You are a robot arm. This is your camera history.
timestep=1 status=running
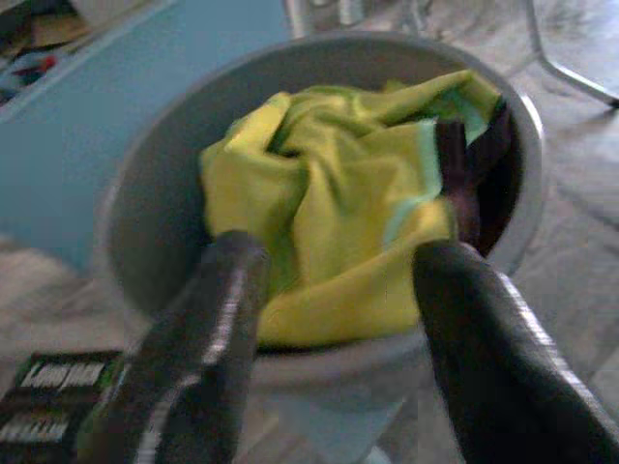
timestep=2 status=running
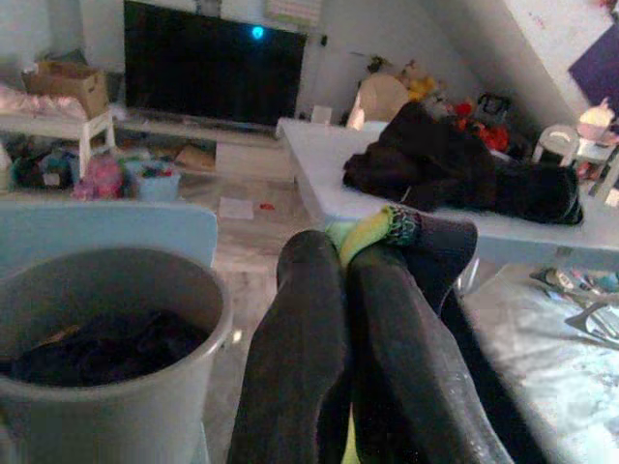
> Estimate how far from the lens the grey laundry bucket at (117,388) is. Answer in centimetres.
41.2 cm.
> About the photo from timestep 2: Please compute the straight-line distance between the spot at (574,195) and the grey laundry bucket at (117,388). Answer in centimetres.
73.5 cm.
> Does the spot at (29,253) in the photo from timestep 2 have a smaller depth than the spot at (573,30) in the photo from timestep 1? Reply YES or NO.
YES.
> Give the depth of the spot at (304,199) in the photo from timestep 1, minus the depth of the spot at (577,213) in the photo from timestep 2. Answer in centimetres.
-44.9 cm.
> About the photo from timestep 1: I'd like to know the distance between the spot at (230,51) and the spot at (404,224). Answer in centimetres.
33.5 cm.
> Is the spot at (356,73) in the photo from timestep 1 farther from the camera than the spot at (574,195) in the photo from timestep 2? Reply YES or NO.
NO.
